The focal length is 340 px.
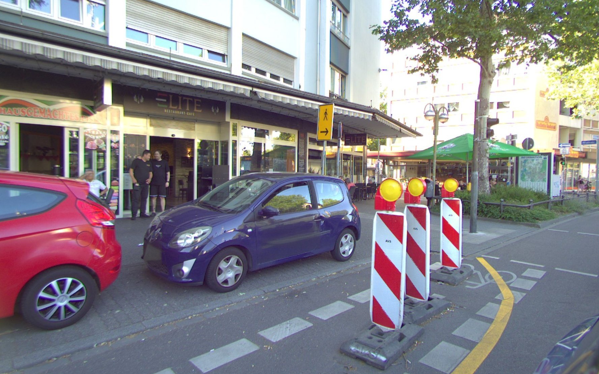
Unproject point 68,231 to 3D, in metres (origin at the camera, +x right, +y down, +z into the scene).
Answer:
(-2.23, 0.41, 3.25)

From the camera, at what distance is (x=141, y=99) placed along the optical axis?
29.2 ft

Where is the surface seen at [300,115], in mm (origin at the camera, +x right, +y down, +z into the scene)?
(21, -2762, 13300)

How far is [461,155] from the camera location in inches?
627

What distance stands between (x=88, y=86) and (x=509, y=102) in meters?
32.5

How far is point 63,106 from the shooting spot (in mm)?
7823

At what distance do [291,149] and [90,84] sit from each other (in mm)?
7389

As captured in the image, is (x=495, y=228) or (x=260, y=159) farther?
(x=260, y=159)

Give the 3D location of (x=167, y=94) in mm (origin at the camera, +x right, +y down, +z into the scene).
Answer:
(-3746, -2506, 9392)

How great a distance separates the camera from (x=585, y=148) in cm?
3324

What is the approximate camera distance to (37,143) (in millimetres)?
11936

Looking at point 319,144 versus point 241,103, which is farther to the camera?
point 319,144

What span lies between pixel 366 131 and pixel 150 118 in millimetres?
10596

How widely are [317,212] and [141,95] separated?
639 centimetres

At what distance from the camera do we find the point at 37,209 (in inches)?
123

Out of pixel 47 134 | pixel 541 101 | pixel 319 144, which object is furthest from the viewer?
pixel 541 101

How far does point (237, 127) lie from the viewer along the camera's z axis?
35.5 feet

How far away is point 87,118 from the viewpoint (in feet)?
26.8

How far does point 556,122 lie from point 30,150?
3797 centimetres

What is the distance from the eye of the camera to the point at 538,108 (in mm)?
28843

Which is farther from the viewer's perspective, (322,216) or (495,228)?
(495,228)

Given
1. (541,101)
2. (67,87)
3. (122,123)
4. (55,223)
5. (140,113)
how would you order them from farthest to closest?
(541,101) > (140,113) > (122,123) > (67,87) > (55,223)

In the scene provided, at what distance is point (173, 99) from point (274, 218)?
639 cm
